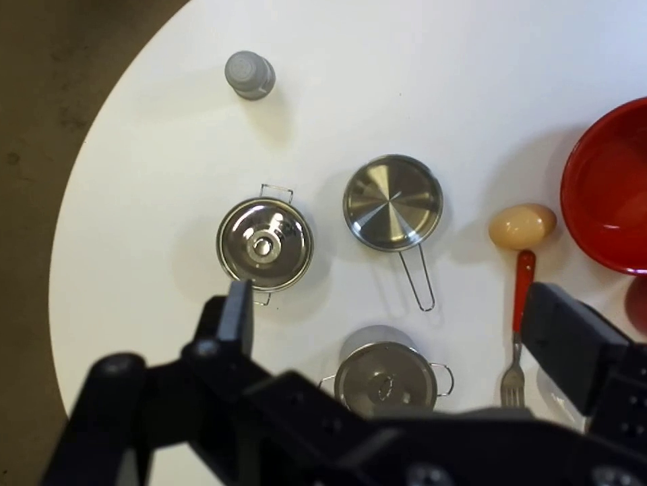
[request] how far point (543, 438) from point (505, 362)
Measure in inches.
[reply] 19.2
[request] Estimate how far the lid at (376, 374) lies from point (342, 122) in the physical scene. Measure in inches.
[reply] 10.3
[request] Checking: how far is the lid at (376, 374) from my camera right now (inches)?
[reply] 19.5
[request] Find the real distance, not the image one, between point (499, 395) and point (112, 279). Measure in inches.
[reply] 17.9
[request] Determine whether point (342, 122) is positioned farther from the camera than point (14, 249). Yes or no?
[reply] No
[request] Point (216, 391) is how far from point (14, 249) (inches)?
[reply] 64.3
[request] Estimate how far from the lens point (505, 362) is. Measure in inches.
[reply] 21.6
[request] please estimate depth for point (216, 391)
Measure in inches.
[reply] 4.0
